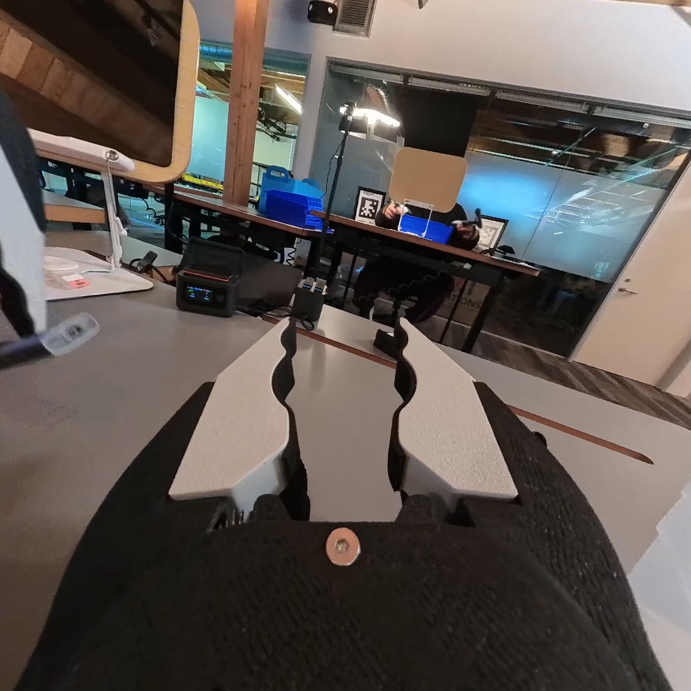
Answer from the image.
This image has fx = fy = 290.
Ranking point (63,504) and the lit screen at (200,294) by distance from the camera, which comes out farther?
The lit screen at (200,294)

Ranking point (524,441) and point (386,636) by distance from the camera, which comes out farther?
Point (524,441)

Ranking point (456,400) and point (446,131) by distance from the camera, which comes out farther?
Point (446,131)

Ranking point (363,70) and point (235,175) by distance from the camera, which comes out farther?
Point (363,70)

Say how far point (456,400) is from point (386,636). Use inches.
2.3 inches

